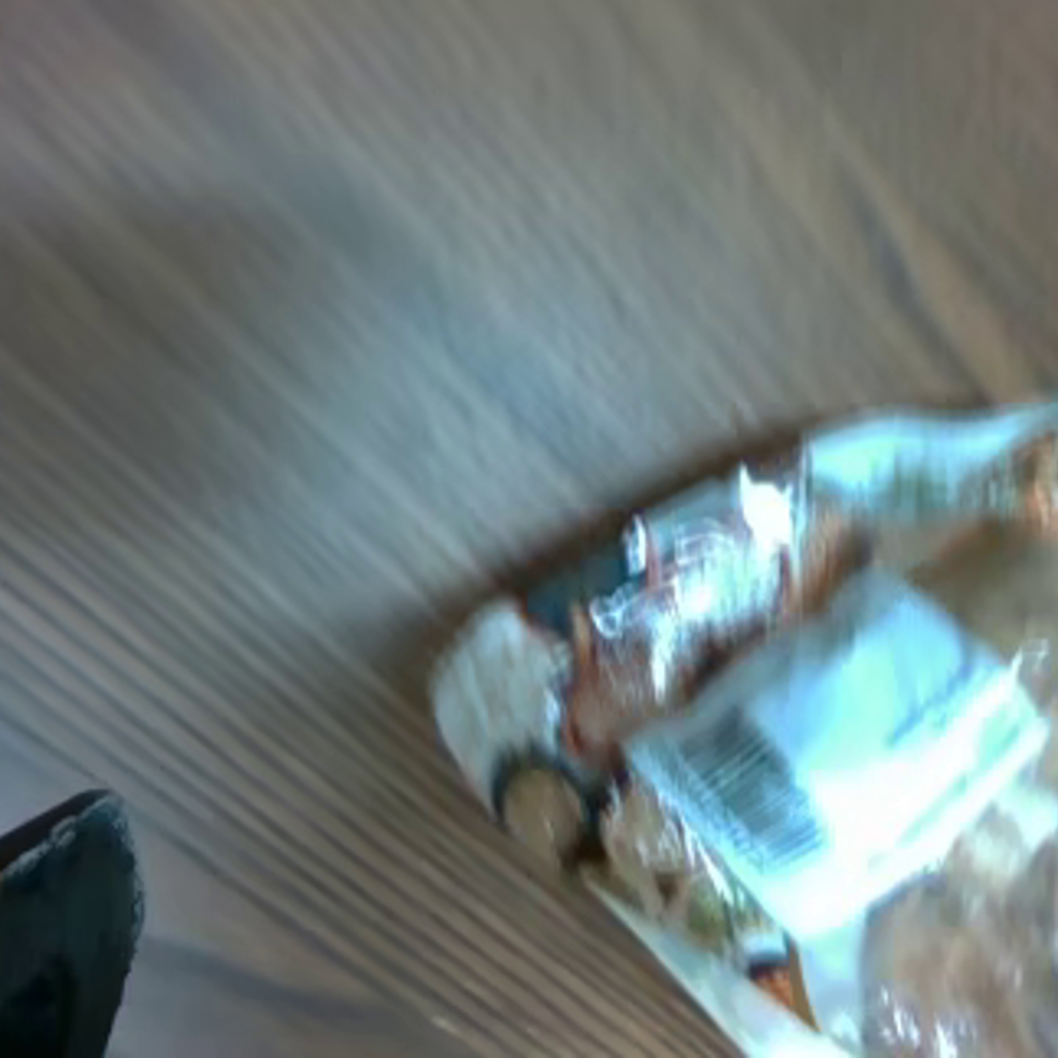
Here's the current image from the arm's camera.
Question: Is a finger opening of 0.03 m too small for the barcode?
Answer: No.

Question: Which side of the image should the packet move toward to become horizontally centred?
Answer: Left.

